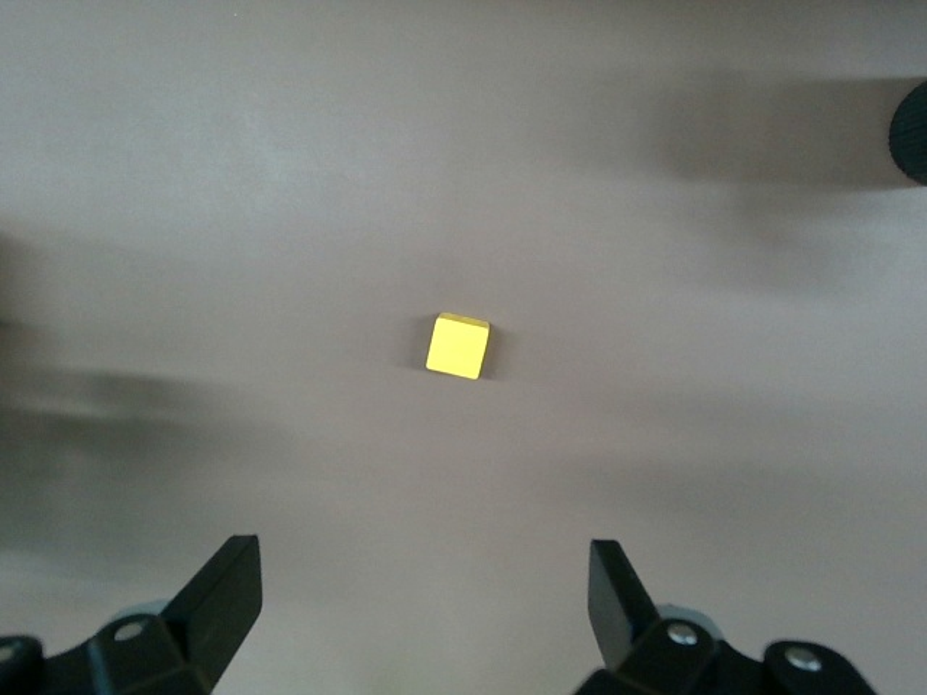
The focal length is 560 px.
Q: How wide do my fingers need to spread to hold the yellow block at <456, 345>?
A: roughly 5.2 centimeters
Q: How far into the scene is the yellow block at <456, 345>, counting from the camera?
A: About 51.8 centimeters from the camera.
